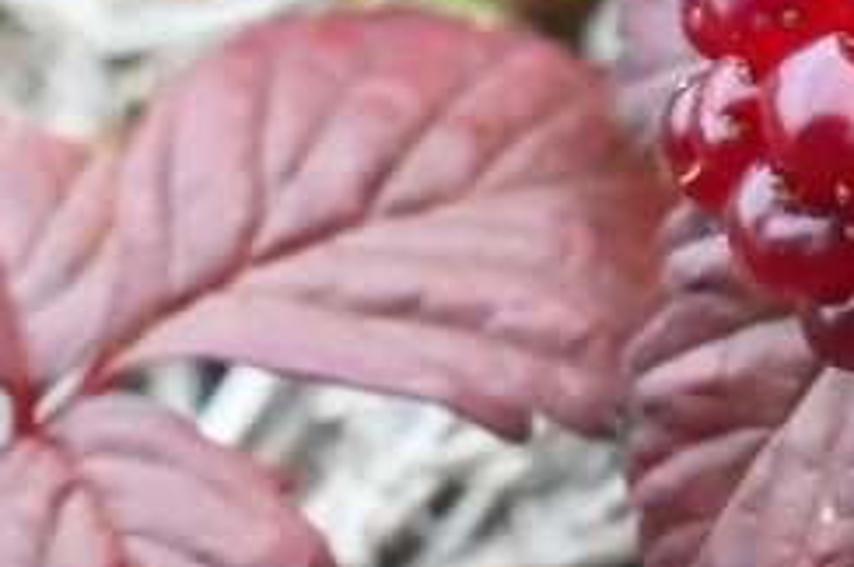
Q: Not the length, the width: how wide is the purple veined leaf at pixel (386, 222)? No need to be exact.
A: 1cm
